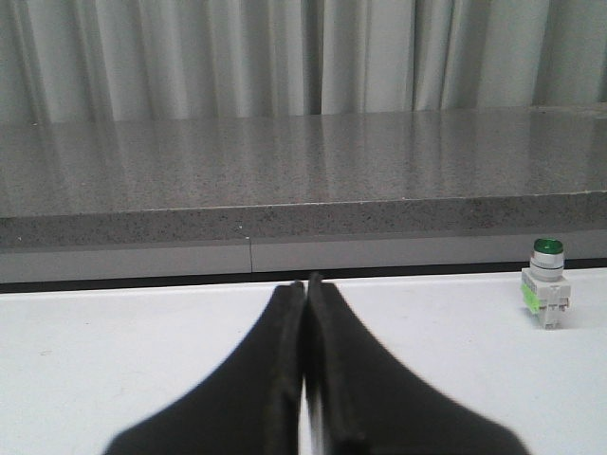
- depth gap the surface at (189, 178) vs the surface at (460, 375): 23.8 centimetres.
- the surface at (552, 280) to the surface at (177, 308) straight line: 37.0 centimetres.
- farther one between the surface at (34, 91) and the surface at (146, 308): The surface at (34, 91).
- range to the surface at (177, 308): 49.9 centimetres.
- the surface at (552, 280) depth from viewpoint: 42.5 centimetres.
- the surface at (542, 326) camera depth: 44.1 centimetres.
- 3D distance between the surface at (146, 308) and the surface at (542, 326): 39.8 centimetres.
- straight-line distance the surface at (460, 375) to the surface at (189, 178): 41.0 centimetres.
